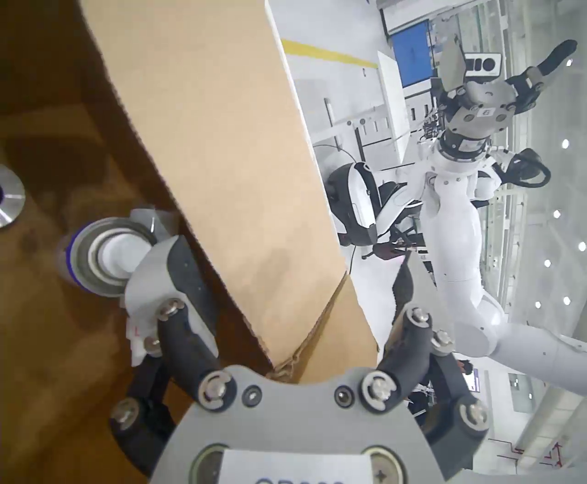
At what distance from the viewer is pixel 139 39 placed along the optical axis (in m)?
0.080

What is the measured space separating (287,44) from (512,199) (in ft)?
18.692

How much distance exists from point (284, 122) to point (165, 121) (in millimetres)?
85

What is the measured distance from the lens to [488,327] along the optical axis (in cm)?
43.7

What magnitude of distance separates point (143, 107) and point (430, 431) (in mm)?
154

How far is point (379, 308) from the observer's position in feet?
9.205

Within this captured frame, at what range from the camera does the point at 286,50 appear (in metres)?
1.561

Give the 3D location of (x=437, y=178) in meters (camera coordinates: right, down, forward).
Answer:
(0.233, -0.106, 0.360)

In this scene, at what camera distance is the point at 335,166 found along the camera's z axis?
2.017m

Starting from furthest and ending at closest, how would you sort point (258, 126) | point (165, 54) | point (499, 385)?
point (499, 385) > point (258, 126) > point (165, 54)

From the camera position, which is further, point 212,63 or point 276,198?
point 276,198

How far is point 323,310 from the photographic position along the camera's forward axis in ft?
0.623

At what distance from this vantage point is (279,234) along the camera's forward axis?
5.95 inches

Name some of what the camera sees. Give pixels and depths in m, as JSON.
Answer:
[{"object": "blue-banded can", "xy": [98, 261], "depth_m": 0.110}]

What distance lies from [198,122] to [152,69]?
0.084ft

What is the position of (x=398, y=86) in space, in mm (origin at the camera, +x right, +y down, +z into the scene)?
(661, -1033, 1400)

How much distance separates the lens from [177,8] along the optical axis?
9.1cm

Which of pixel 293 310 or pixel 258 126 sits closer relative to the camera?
pixel 258 126
